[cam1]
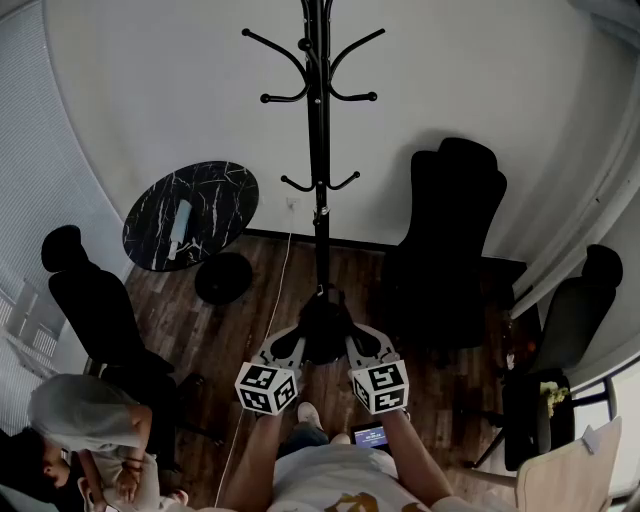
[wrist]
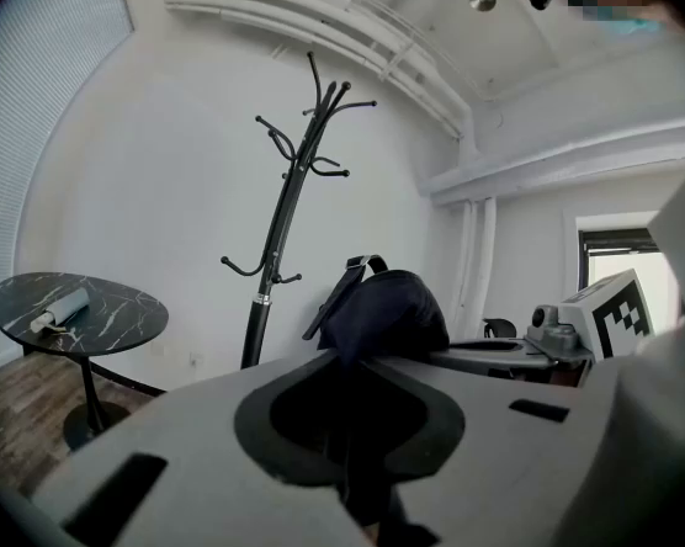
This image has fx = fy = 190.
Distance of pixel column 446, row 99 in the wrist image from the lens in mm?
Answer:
About 1108mm.
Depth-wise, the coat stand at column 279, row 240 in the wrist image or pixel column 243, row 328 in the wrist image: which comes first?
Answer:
The coat stand at column 279, row 240 in the wrist image.
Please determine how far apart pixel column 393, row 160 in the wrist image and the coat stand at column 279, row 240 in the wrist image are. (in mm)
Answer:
About 1374mm.
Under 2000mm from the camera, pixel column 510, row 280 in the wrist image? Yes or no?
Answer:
Yes.
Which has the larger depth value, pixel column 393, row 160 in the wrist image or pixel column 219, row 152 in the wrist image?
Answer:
Pixel column 393, row 160 in the wrist image.
